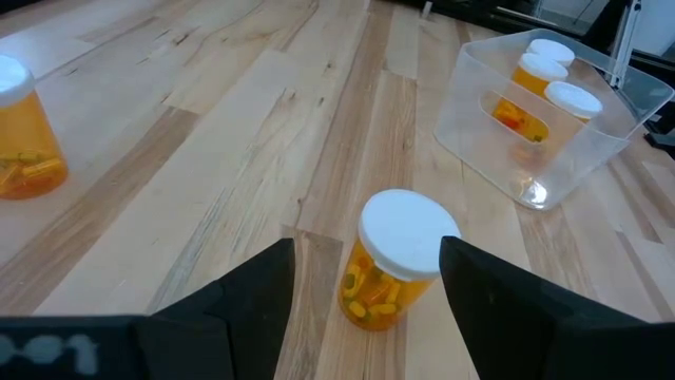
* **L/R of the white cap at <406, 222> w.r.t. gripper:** right
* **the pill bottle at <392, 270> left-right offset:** right by 1.2 centimetres
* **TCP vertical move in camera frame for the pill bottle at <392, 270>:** down
